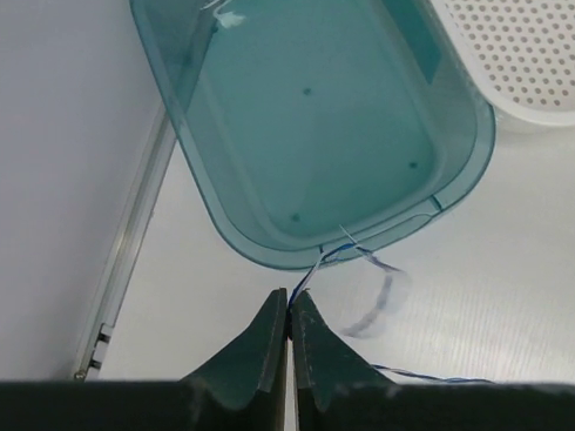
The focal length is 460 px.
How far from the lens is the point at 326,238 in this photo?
45.3 cm

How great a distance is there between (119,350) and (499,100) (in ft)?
1.43

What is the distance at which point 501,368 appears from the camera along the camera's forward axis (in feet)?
1.33

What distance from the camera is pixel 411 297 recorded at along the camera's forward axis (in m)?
0.43

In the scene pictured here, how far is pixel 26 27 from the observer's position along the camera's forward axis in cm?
37.7

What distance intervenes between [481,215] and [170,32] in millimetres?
362

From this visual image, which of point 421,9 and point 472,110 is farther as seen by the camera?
point 421,9

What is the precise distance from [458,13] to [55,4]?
37.9 cm

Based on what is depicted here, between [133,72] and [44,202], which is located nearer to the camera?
[44,202]

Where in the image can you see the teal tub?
(304,109)

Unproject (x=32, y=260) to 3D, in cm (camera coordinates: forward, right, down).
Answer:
(44.3, -25.0, 4.4)

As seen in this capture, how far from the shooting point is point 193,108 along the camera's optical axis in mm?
490

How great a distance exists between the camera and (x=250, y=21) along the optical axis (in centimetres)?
52.9

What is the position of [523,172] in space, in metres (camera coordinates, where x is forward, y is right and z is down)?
(0.440, 0.223, -0.041)

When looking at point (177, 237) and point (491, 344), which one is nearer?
point (491, 344)

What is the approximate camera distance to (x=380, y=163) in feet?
1.53

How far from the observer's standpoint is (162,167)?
0.53m

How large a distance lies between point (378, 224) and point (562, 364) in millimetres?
215
